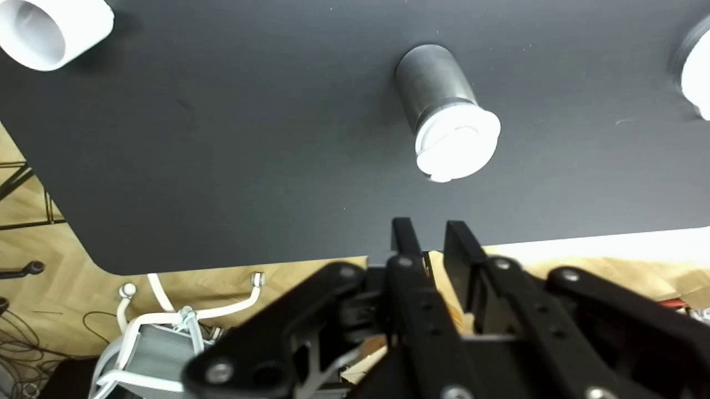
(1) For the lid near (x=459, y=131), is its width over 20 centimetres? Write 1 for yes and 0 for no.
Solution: 0
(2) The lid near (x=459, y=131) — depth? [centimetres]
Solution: Around 42.3 centimetres
